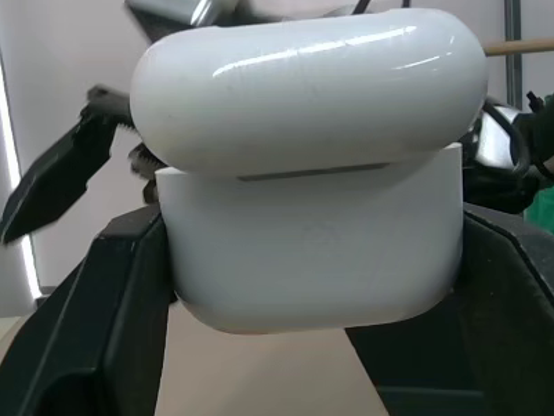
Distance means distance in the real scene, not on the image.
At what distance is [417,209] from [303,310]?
2.5 centimetres

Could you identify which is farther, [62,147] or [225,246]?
[62,147]

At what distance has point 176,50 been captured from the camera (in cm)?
7.7

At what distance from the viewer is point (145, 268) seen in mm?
80

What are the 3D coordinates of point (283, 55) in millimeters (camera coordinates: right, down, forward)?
(1, -21, 74)

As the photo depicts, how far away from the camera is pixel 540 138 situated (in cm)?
35.3

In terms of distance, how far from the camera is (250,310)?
9.1cm

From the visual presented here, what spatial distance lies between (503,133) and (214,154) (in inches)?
12.13

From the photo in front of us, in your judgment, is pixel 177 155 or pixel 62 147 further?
pixel 62 147

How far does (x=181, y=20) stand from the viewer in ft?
0.598

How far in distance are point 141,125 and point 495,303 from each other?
5.7 centimetres

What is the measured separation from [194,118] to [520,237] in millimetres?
49

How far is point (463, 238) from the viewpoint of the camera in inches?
3.66

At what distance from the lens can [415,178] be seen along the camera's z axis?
0.087 metres

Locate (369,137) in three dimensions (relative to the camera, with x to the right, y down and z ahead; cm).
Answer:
(1.3, -1.0, 7.7)

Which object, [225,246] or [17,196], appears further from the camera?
[17,196]

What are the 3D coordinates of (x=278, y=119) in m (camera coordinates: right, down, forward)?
(0.000, -0.012, 0.074)

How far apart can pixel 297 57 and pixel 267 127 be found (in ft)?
0.034

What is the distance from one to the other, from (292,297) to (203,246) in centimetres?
1.7

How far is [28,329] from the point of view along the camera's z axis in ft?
0.213

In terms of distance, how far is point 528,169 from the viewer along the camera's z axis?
0.351 metres
